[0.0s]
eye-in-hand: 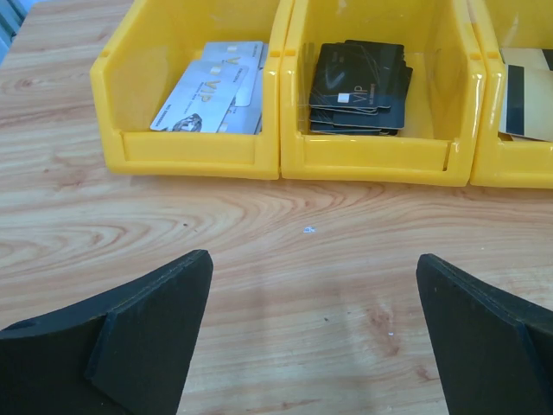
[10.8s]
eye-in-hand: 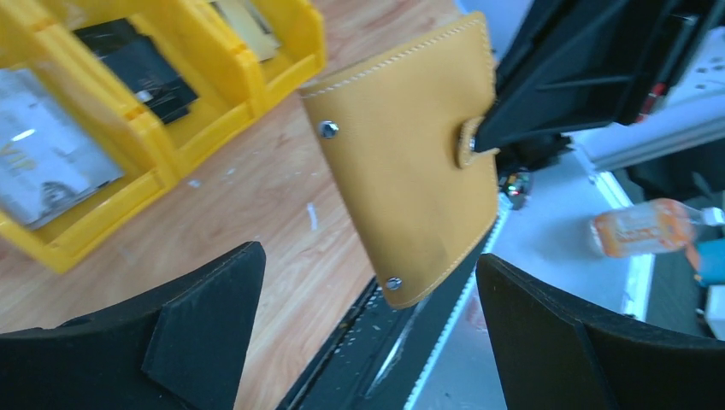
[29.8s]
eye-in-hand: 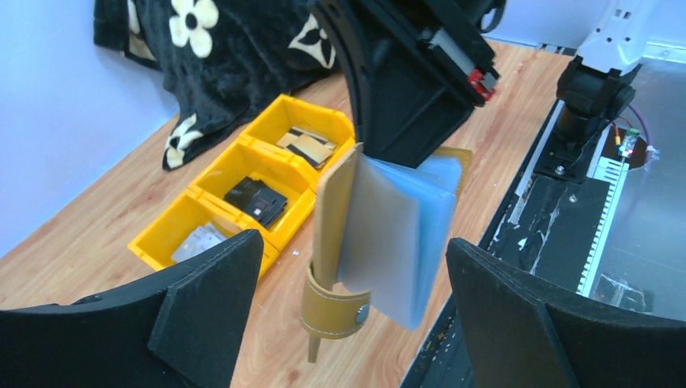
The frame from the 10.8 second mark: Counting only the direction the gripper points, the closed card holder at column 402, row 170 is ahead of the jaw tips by 0.022m.
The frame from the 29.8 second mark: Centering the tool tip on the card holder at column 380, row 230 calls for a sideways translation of 0.019m right.
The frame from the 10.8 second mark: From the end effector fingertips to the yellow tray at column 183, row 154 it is 0.269m.
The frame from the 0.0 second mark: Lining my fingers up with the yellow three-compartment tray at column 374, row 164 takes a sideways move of 0.039m right.
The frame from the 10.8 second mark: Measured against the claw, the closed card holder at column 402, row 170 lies right.
